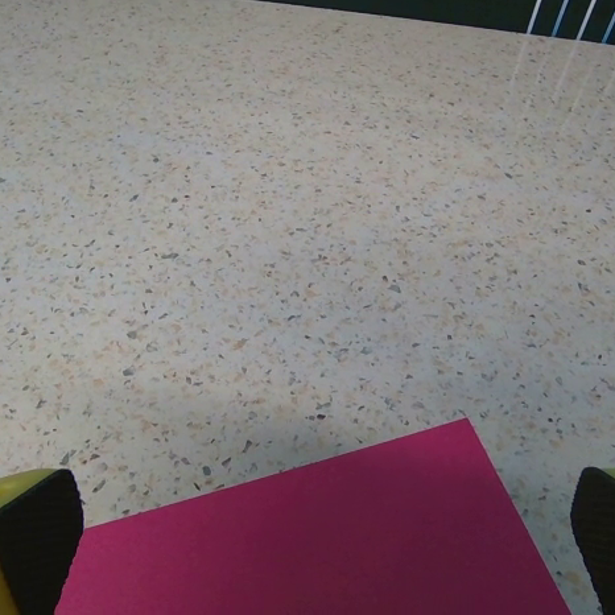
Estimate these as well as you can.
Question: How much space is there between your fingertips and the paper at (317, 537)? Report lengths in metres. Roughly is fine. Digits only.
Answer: 0.08

